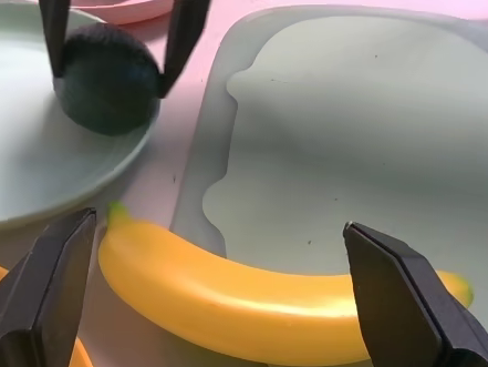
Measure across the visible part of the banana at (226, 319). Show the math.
Actual span: about 3.3 cm
Edge pixels: (217, 350), (244, 265)
Apparent span = sqrt((244 - 217)^2 + (350 - 265)^2) = 89 px
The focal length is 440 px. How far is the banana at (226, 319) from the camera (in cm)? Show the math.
Distance = focal length * actual span / apparent span = 440 * 3.3 / 89 = 16.3 cm
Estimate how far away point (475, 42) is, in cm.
30.5
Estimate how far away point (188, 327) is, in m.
0.157
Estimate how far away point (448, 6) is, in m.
0.341
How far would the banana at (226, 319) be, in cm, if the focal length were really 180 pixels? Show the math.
Distance = focal length * actual span / apparent span = 180 * 3.3 / 89 = 6.7 cm
